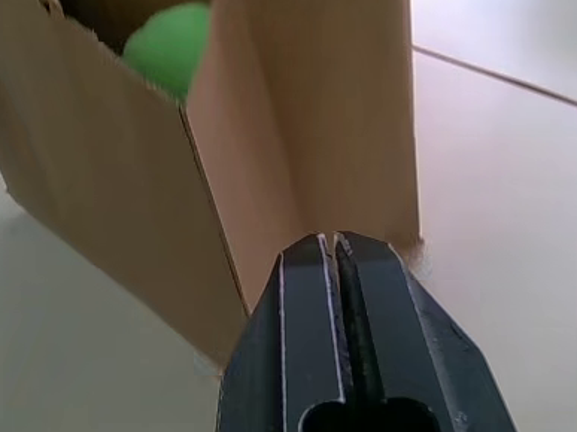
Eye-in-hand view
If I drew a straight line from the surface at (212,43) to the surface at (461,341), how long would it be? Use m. 0.109m
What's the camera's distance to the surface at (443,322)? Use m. 0.070m
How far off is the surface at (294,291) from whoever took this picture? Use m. 0.074m
